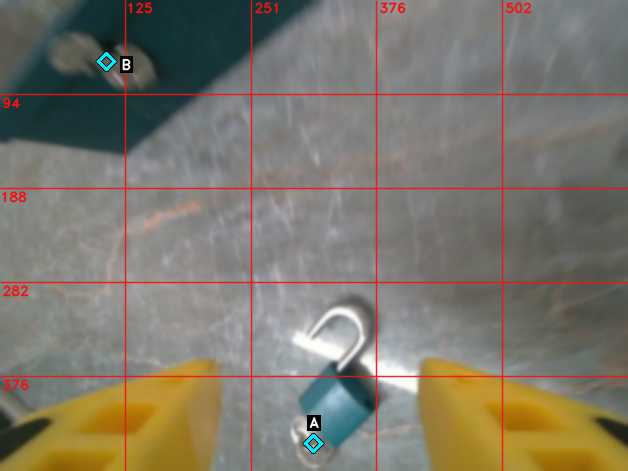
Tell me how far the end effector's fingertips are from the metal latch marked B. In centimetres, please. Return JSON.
{"answer_cm": 14.8}
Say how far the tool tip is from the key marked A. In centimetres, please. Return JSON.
{"answer_cm": 9.0}
